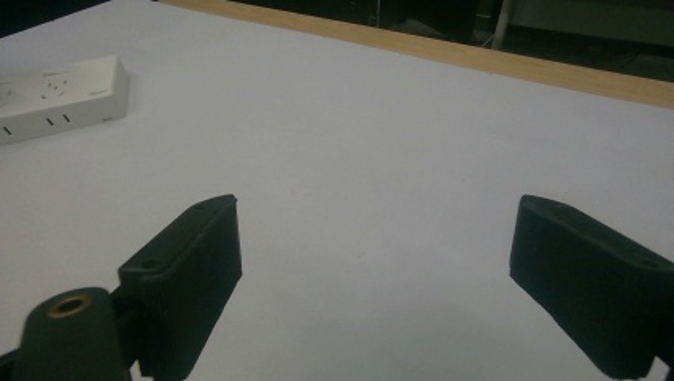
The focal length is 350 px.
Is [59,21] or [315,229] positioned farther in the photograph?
[59,21]

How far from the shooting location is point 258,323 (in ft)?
0.58

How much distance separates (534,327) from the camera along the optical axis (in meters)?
0.17

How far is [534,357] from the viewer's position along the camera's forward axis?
0.16m

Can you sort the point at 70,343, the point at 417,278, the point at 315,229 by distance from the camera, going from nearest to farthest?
1. the point at 70,343
2. the point at 417,278
3. the point at 315,229

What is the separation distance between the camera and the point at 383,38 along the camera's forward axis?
453 millimetres

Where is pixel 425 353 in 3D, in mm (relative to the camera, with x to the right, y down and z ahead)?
(42, 77, 163)

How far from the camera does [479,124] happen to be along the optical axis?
0.29m

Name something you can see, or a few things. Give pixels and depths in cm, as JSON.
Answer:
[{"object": "power strip", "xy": [62, 96], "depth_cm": 30.4}]

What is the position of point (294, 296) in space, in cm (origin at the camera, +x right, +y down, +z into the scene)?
(-2.2, 5.7, 18.6)

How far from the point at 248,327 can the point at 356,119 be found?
0.19 m

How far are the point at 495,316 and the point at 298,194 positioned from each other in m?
0.14

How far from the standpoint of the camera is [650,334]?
0.06 meters

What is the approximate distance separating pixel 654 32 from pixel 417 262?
1732 millimetres

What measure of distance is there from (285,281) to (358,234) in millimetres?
53

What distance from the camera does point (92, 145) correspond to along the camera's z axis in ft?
0.95

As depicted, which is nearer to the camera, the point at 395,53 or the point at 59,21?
the point at 395,53

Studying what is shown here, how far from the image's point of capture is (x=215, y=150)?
27.8cm
